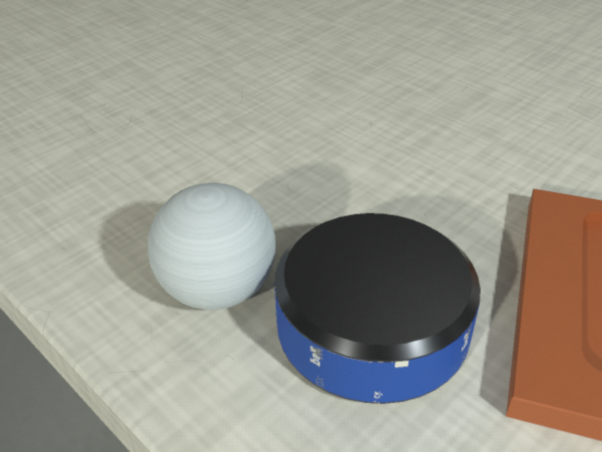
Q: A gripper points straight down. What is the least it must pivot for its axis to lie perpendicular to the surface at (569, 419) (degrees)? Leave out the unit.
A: 90
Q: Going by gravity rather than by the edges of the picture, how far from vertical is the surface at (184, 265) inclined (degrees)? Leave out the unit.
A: 26
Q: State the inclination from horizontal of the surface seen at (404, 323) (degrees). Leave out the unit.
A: 0
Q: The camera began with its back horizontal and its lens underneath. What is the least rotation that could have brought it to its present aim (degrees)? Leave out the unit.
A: 50
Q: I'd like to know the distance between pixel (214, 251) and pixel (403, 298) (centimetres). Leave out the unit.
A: 8
